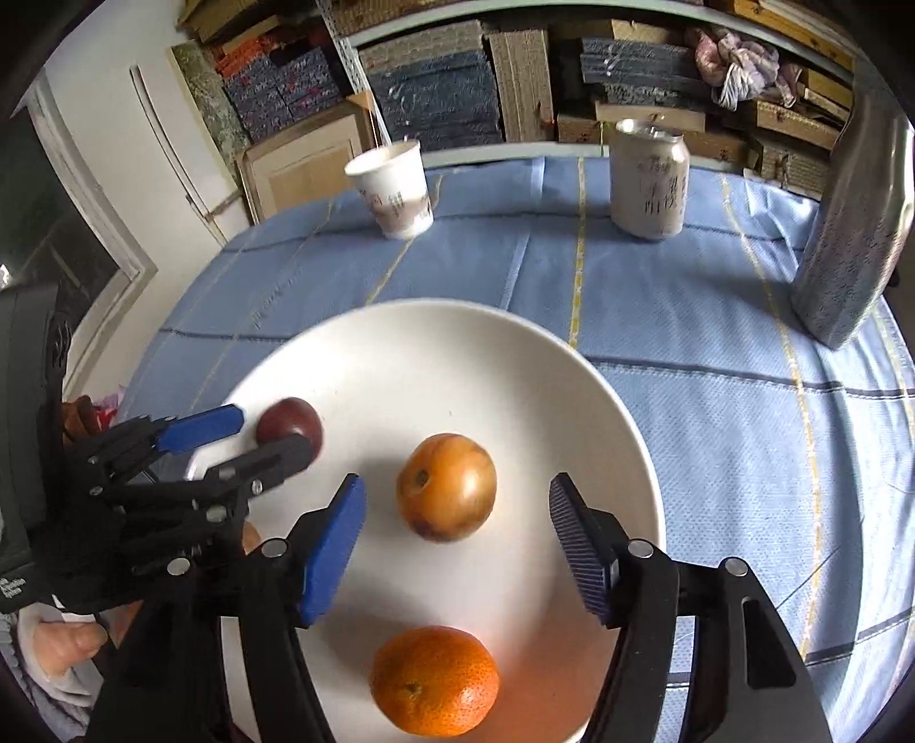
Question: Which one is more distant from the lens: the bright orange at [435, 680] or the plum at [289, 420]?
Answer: plum

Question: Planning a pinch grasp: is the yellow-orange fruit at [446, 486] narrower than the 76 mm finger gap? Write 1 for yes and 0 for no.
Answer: 1

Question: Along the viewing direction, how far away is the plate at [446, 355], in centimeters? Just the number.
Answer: 19.3

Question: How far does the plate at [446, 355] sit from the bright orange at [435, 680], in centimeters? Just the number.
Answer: 15.6

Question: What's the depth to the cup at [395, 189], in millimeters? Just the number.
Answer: 269

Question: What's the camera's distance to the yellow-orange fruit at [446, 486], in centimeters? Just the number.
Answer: 12.3

